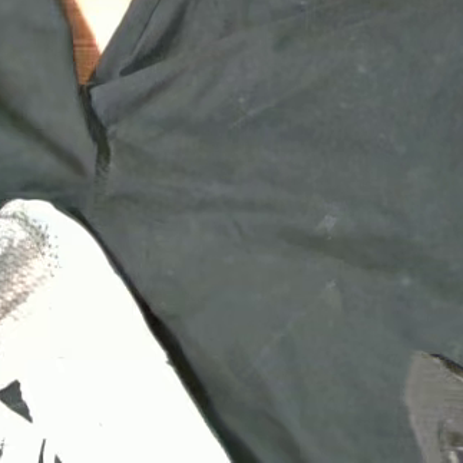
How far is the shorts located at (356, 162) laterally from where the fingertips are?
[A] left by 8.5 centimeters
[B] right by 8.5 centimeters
[B]
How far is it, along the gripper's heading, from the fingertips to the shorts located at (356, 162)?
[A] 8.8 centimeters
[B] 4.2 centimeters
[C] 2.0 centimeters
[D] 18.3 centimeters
[D]
